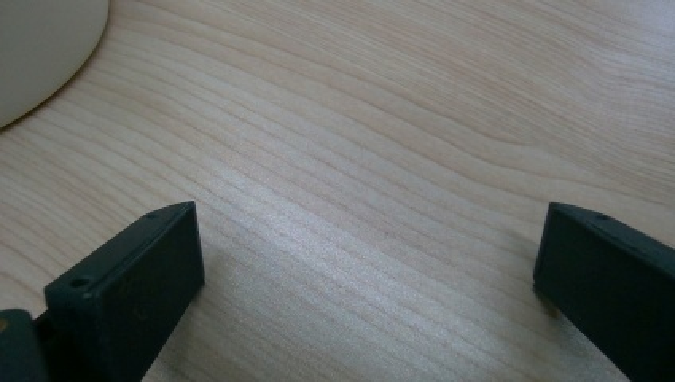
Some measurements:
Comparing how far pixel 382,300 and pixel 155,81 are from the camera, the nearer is pixel 382,300.
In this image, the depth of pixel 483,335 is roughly 11.1 centimeters.
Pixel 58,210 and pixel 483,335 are 16.1 centimeters apart.
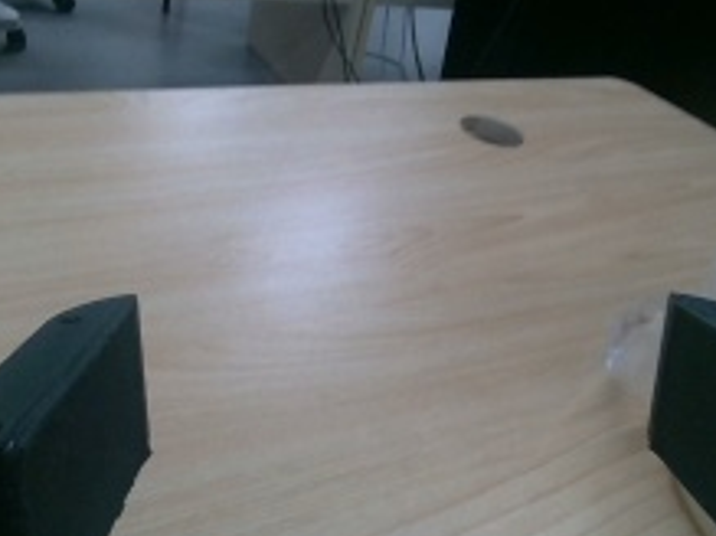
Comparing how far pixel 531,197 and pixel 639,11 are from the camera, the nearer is pixel 531,197.
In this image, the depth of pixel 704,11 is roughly 130.6 centimeters.
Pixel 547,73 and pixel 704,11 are 35.8 centimeters apart.
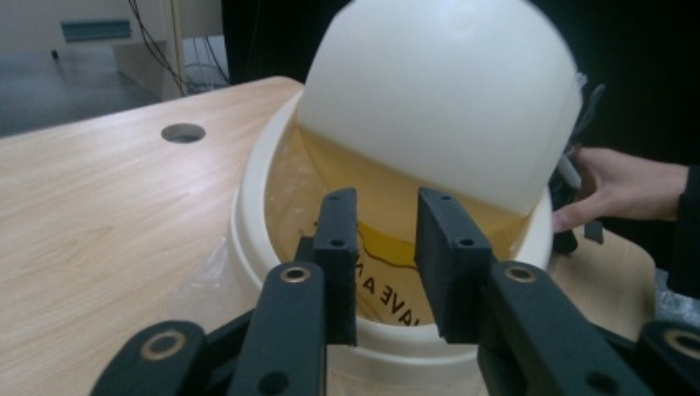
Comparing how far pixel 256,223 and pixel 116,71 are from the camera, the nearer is pixel 256,223.
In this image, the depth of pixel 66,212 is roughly 31.0 centimeters.
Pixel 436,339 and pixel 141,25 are 164.4 centimeters apart.
